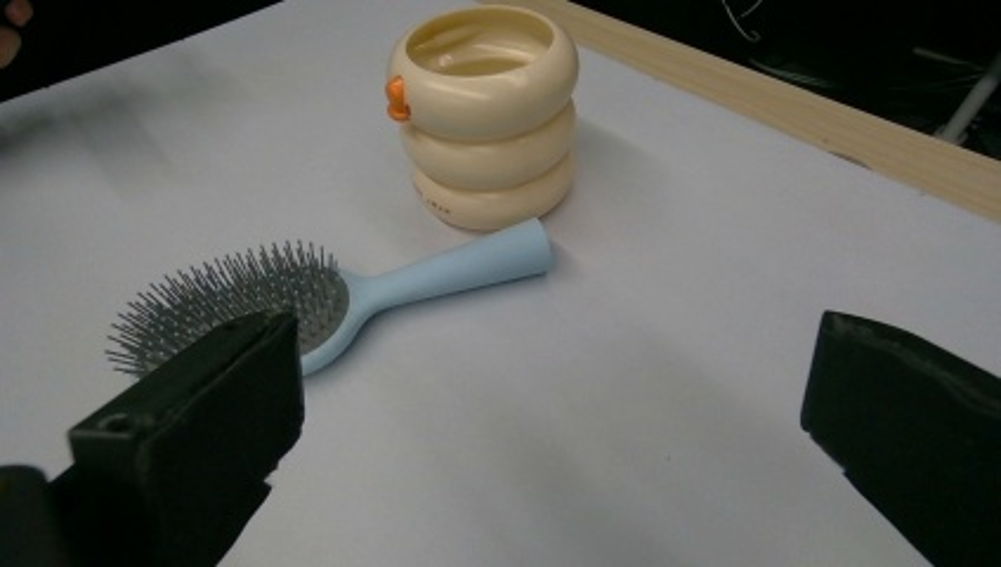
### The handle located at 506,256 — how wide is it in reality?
2.3 centimeters

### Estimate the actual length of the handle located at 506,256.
9.8 centimeters

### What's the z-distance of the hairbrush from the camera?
27.6 centimeters

